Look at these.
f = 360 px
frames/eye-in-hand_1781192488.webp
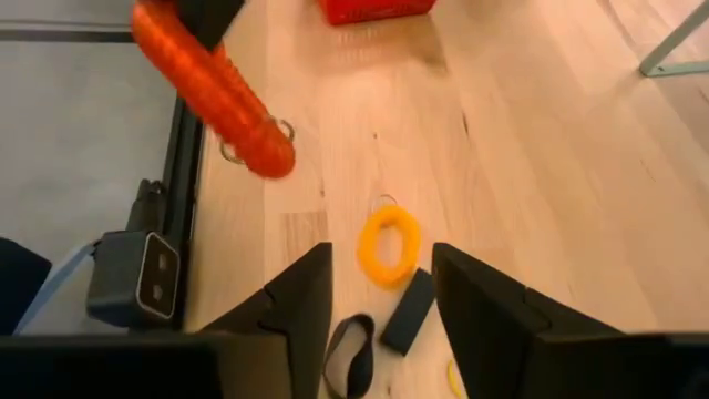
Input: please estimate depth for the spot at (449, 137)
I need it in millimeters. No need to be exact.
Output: 328 mm
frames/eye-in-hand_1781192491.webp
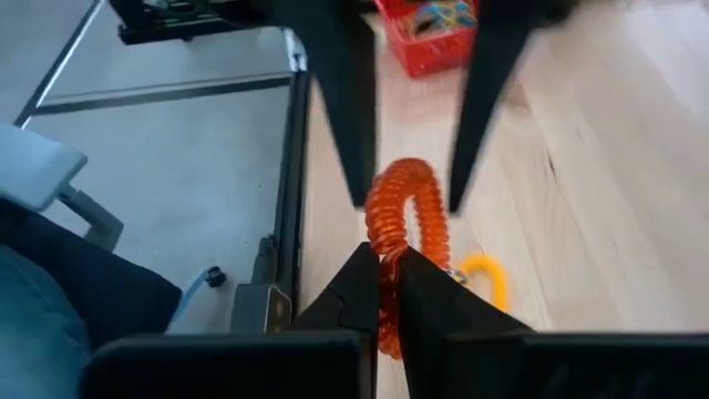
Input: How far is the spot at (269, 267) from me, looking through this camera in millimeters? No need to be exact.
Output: 276 mm
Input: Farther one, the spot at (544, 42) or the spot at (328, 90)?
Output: The spot at (544, 42)
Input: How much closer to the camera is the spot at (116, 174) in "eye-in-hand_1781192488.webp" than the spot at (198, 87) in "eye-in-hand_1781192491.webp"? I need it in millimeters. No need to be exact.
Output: 594 mm
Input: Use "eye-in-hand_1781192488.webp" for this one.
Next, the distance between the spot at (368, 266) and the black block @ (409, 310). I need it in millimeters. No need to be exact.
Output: 43 mm
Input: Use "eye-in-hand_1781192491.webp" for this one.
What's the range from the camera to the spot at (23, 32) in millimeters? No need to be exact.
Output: 2313 mm
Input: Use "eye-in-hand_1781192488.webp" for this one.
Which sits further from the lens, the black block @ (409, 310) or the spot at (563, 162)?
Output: The spot at (563, 162)
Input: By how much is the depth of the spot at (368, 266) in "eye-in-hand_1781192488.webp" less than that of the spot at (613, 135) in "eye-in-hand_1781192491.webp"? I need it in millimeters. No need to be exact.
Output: 86 mm
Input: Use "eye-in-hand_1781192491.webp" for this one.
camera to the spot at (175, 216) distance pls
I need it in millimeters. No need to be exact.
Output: 1380 mm
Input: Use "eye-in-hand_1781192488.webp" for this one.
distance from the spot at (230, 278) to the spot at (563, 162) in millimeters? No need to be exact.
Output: 301 mm
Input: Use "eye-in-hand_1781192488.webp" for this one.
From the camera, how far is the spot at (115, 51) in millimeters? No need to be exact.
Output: 1464 mm
